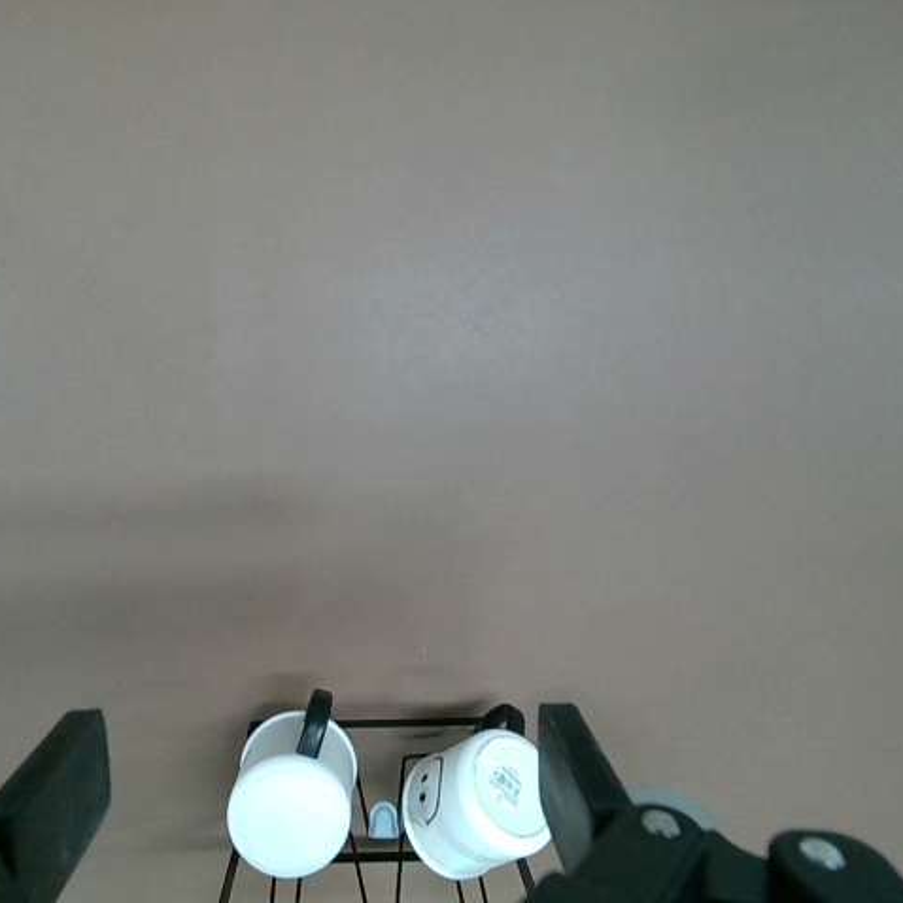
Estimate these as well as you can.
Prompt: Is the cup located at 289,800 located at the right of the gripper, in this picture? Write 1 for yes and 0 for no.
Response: 0

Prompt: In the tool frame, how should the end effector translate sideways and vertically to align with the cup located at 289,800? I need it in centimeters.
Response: 4.3 cm to the left, then 21.3 cm down.

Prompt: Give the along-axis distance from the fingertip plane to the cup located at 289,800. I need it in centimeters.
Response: 30.8 cm.

